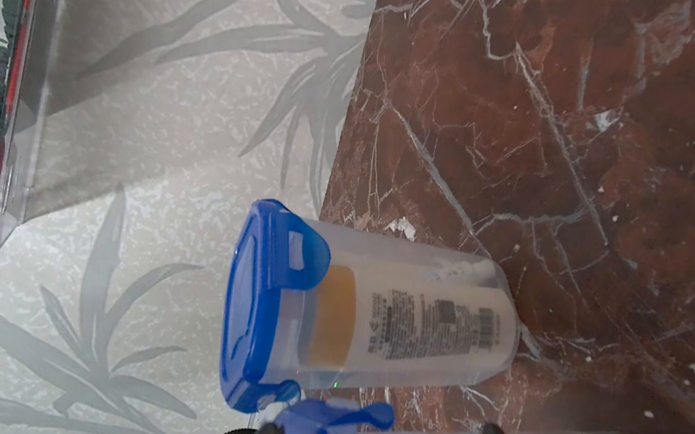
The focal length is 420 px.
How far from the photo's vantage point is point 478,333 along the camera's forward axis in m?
0.216

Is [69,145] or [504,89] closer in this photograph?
[504,89]

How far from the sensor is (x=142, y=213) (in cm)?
57.4

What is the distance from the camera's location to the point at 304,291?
175 millimetres

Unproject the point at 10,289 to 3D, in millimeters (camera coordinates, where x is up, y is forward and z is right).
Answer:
(-83, 555, -415)

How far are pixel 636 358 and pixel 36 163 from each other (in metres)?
0.608

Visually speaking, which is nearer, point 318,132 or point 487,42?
point 487,42

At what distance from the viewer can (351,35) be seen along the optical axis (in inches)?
22.80

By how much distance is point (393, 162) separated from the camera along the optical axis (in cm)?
40.3

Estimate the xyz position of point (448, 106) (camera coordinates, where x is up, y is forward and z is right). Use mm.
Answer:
(83, 330, 82)

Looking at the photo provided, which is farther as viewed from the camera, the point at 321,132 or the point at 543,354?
the point at 321,132

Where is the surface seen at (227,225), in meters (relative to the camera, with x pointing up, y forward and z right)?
(-0.010, 0.614, -0.169)

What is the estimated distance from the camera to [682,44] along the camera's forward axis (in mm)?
171

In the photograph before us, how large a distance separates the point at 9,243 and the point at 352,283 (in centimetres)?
53.5

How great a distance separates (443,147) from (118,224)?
0.447 meters

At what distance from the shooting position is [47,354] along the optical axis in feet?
1.946

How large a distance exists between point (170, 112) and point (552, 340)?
1.644 ft

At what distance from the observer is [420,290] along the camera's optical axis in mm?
208

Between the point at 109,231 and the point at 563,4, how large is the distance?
22.14 inches

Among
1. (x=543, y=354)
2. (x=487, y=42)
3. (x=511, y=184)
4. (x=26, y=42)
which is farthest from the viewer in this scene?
(x=26, y=42)

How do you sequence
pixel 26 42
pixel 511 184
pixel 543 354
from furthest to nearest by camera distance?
pixel 26 42
pixel 511 184
pixel 543 354

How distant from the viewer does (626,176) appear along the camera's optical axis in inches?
7.35

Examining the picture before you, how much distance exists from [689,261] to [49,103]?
23.78 inches
